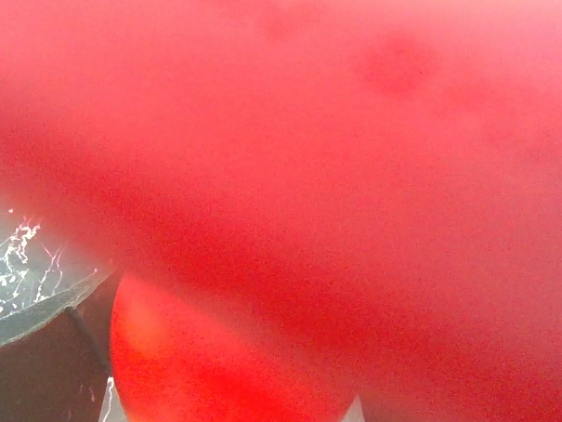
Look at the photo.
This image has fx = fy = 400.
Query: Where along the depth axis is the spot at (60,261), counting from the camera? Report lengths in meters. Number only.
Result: 0.377
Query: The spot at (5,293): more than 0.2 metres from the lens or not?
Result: Yes.
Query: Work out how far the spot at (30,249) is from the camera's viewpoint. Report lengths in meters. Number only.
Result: 0.379
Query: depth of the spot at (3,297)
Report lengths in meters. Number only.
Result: 0.358
